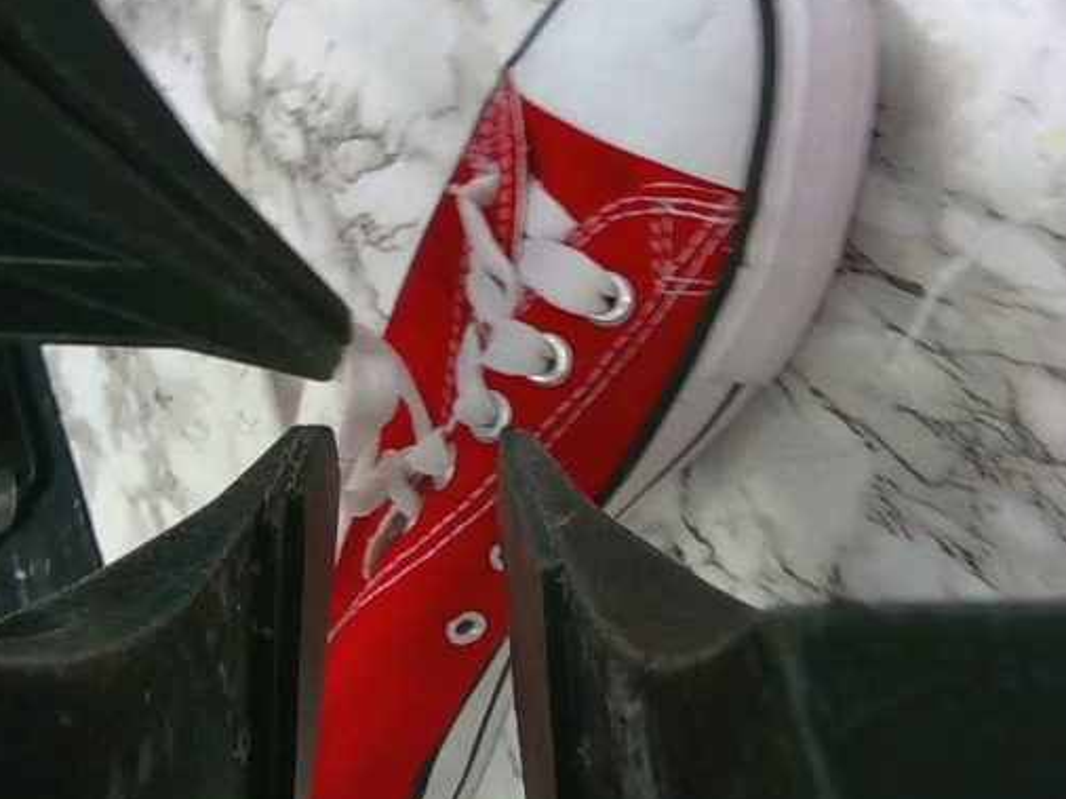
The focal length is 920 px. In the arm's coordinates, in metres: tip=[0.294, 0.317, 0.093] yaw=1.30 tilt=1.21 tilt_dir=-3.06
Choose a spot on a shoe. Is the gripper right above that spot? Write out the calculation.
Shoe: at (605, 216)
Spot straight below the gripper: (665, 460)
Gap right in the image ≈ 0.019 m, ignoring height (the point only appears left of the landing spot because of the viewpoint)
Gap up in the image ≈ 0.041 m
Image right, in the arm's axes = (cos(yaw), sin(yaw)) = (cos(1.30), sin(1.30)) = (0.267, 0.964)
Image up, in the arm's axes = (-sin(yaw), cos(yaw)) = (-0.964, 0.267)
Move = gap right × image right + gap up × image up = 0.019 × (0.267, 0.964) + 0.041 × (-0.964, 0.267) = (-0.034, 0.029) m
Target = tip + move = (0.294, 0.317) + (-0.034, 0.029) = (0.260, 0.346) m
Length of the move = √((-0.034)² + 0.029²) = 0.045 m
Lined up (within 0.02 m)? 0.045 ≥ 0.02, so no
